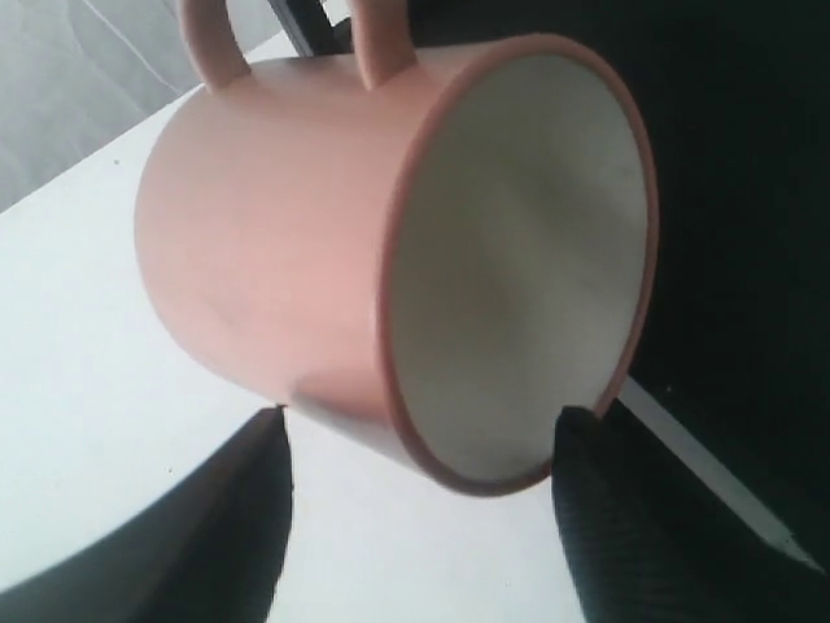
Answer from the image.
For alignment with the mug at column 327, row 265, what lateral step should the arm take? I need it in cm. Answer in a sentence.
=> To line the gripper up with the mug at column 327, row 265, it needs to move 1.5cm to the left.
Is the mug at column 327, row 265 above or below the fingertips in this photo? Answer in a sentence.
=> In the photo, the mug at column 327, row 265 is above the fingertips.
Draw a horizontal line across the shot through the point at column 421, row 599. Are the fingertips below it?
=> No.
